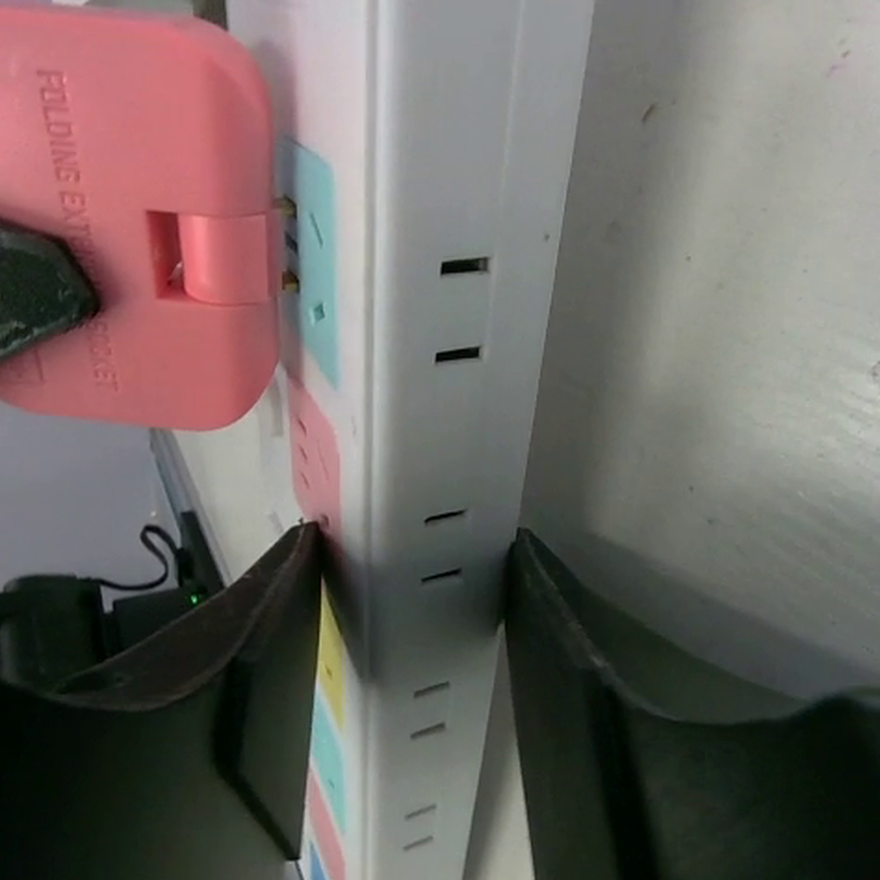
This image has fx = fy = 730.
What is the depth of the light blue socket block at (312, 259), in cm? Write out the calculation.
Actual size: about 3.4 cm
Edges: (305, 149), (319, 368)
Apparent size = sqrt((319 - 305)^2 + (368 - 149)^2) = 219 px
Depth = focal length * actual size / apparent size = 730 * 3.4 / 219 = 11.3 cm
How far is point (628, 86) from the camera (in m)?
0.12
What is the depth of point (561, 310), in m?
0.14
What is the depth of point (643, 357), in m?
0.12
